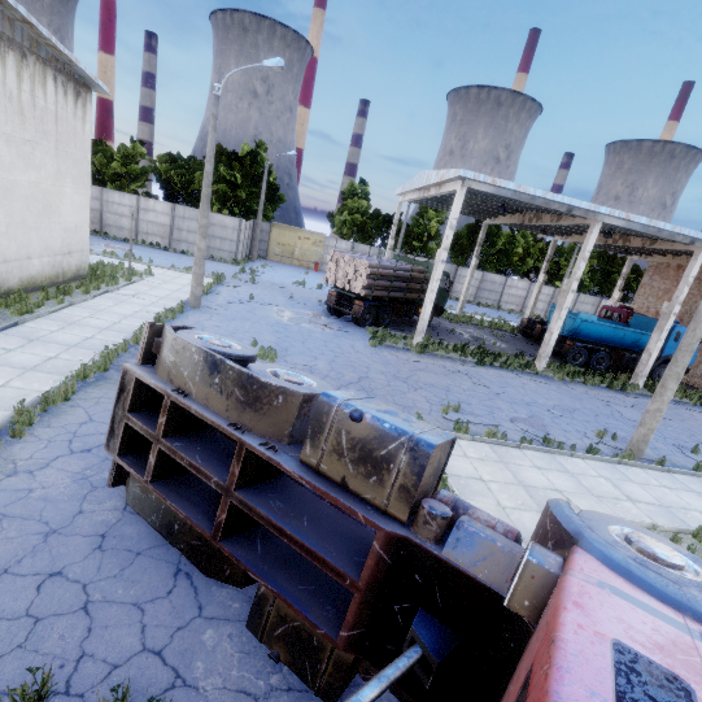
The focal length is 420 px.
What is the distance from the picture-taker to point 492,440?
1179 centimetres

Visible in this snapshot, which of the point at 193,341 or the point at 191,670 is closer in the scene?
the point at 191,670

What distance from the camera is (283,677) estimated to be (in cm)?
443

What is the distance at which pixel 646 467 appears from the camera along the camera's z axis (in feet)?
41.4

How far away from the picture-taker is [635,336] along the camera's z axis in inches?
1001

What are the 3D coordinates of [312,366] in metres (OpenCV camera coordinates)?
(-1.40, 0.58, 14.78)

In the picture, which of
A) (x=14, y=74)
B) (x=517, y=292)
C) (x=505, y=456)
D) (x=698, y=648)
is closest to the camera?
(x=698, y=648)

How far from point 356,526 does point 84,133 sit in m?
20.4

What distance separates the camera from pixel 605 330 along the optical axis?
25107 mm

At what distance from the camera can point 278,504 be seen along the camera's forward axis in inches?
192

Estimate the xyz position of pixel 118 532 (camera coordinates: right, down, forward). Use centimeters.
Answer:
(-337, 264, 583)

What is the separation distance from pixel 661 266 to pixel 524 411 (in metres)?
26.4

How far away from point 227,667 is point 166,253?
33501 mm

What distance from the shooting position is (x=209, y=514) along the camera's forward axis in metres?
5.39

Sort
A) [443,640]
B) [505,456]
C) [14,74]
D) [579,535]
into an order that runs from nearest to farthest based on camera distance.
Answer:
[579,535]
[443,640]
[505,456]
[14,74]

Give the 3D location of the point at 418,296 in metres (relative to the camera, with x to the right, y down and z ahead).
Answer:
(3.97, -3.18, 24.89)

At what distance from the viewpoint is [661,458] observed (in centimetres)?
1304

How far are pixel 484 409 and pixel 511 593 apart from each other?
12033 mm

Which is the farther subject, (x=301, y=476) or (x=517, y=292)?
(x=517, y=292)

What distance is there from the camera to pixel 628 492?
10.7 m

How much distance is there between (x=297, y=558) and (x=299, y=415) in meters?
1.82

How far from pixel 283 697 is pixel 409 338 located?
19.3m

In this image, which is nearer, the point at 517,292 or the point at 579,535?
the point at 579,535
